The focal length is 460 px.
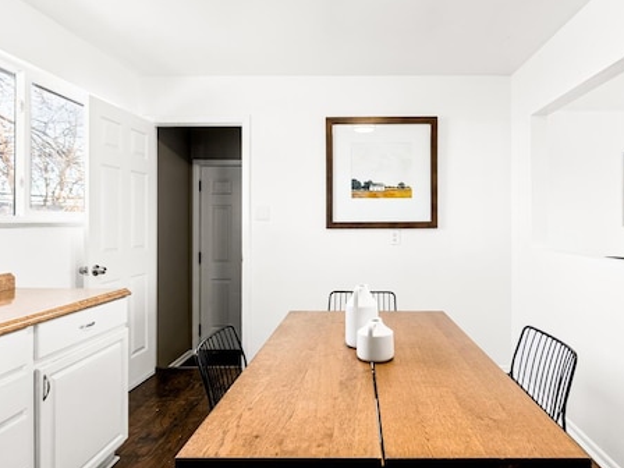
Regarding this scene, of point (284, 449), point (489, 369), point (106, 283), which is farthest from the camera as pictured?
point (106, 283)

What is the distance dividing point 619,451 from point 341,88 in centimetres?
305

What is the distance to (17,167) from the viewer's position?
2733mm

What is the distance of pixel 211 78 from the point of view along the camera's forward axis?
386cm

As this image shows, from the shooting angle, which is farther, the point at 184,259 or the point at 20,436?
the point at 184,259

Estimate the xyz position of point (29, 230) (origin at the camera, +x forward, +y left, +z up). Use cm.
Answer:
(276, 158, 2)

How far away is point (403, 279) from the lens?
3.74m

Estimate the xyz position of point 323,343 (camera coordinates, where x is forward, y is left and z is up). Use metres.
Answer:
(2.07, -0.06, -0.49)

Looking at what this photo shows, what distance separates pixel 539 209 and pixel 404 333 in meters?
1.82

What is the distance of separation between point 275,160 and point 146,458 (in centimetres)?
227

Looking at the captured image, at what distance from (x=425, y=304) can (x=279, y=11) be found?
2.43m

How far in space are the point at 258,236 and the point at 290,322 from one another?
1.46m

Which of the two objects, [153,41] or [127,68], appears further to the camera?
[127,68]

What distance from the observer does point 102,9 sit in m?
2.67

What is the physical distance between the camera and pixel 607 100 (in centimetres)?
341

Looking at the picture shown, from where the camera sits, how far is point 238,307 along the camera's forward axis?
5026 mm

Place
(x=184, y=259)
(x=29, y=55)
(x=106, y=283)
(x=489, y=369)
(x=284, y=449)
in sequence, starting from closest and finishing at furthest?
(x=284, y=449) < (x=489, y=369) < (x=29, y=55) < (x=106, y=283) < (x=184, y=259)

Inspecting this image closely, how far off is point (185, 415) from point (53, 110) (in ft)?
7.02

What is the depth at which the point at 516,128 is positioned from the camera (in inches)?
140

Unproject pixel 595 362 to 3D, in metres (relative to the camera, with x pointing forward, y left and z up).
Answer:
(2.39, -1.55, -0.70)

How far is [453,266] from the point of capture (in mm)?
3694

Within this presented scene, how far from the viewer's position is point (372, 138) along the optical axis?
372 centimetres

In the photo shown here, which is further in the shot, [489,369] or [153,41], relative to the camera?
[153,41]
